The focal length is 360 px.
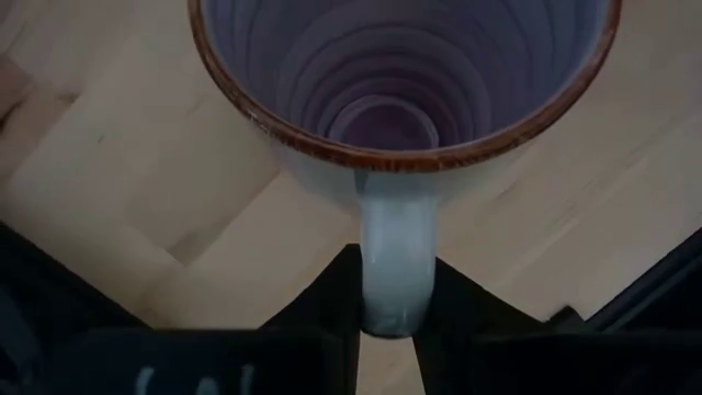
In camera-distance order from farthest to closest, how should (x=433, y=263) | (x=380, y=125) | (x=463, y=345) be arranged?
1. (x=380, y=125)
2. (x=433, y=263)
3. (x=463, y=345)

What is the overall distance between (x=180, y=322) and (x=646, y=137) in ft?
0.967

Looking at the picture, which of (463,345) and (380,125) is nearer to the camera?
(463,345)

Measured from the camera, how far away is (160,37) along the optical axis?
16.4 centimetres

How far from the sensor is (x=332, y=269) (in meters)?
0.085

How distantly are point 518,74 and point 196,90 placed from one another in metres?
0.143

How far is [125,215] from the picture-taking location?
183 millimetres

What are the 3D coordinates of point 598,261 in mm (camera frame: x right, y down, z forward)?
(159, 39, 229)

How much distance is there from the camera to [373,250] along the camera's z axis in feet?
0.260

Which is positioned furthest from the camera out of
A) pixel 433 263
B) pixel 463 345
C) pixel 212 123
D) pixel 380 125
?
pixel 212 123

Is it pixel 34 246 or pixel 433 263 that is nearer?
pixel 433 263

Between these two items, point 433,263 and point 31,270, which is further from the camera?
point 31,270

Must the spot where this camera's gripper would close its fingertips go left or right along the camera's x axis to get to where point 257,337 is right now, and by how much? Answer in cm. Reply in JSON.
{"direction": "left", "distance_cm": 2.0}

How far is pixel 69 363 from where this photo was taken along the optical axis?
34 millimetres

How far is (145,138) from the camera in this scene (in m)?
0.175

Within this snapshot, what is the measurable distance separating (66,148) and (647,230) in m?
0.337

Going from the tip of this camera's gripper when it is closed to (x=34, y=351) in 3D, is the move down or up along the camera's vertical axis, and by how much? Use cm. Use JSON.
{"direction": "down", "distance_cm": 4.6}

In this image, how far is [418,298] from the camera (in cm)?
7.9

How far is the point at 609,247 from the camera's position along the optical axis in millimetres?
227

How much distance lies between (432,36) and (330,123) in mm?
51

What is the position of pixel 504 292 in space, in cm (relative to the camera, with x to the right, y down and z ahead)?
(9.7, 5.8, 22.7)

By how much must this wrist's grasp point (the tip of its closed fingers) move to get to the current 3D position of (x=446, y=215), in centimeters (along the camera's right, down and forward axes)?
(4.4, -1.1, 9.7)

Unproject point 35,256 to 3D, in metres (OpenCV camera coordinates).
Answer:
(-0.162, 0.028, 0.179)

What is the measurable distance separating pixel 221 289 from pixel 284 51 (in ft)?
0.467

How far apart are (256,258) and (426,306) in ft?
0.458

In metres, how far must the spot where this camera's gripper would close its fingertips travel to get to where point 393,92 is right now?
0.074

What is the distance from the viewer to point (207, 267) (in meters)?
0.196
